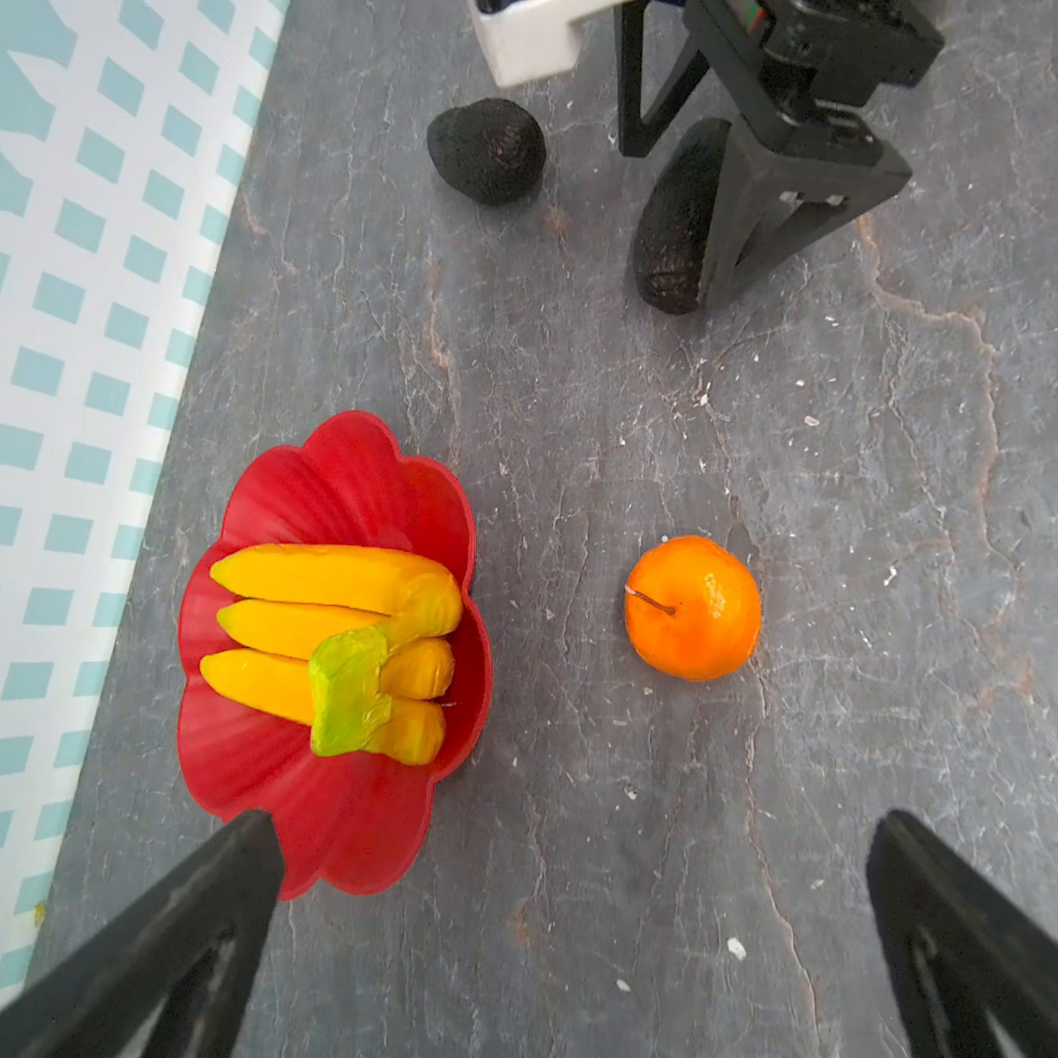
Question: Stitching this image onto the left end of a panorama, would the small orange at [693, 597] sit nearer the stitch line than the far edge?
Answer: yes

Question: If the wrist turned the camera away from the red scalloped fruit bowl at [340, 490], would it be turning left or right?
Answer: right

